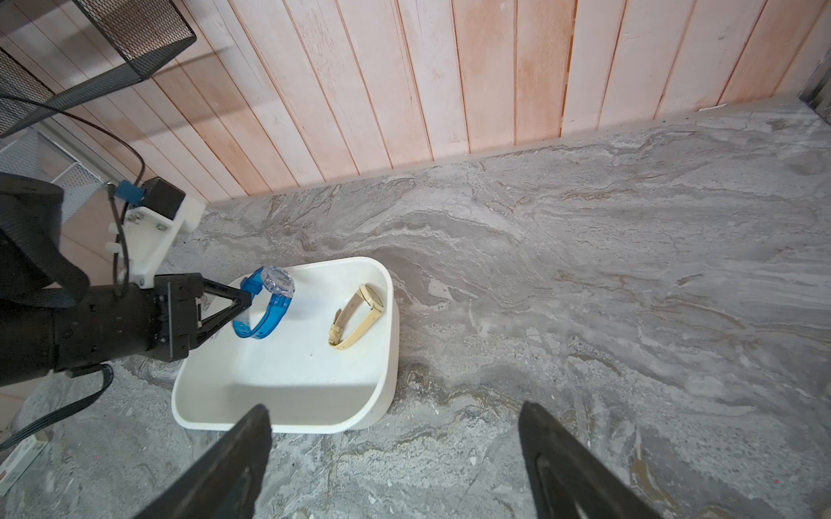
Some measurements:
The separation between the fingertips and the blue watch measures 0.274 m.
